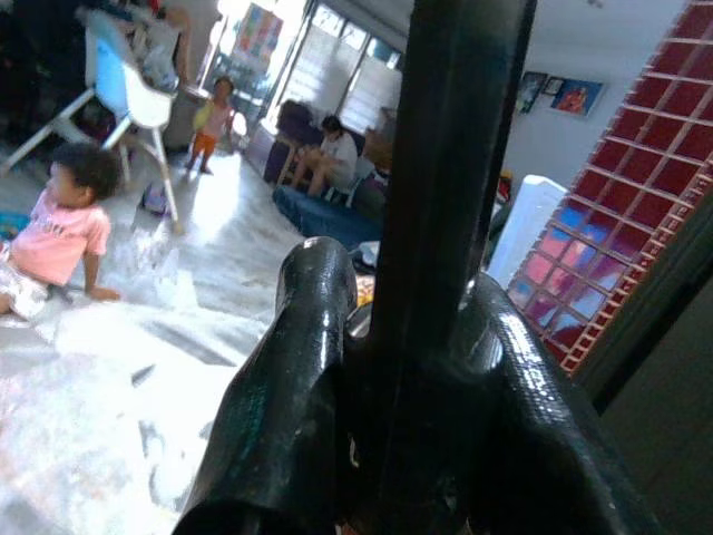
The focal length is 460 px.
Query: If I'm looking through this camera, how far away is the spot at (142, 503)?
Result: 40.0 in
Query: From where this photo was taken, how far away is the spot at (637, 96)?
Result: 26.3 in
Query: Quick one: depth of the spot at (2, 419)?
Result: 41.0 in
